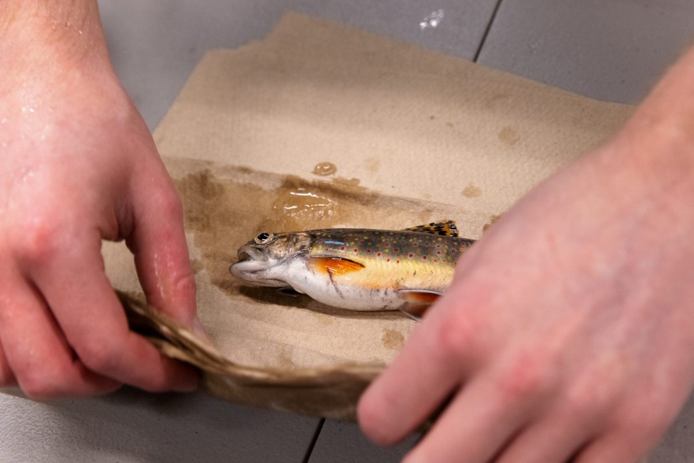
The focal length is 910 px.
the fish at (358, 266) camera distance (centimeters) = 36
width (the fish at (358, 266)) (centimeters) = 3
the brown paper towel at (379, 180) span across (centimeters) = 19
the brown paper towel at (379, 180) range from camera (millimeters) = 398
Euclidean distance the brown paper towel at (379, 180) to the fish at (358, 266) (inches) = 2
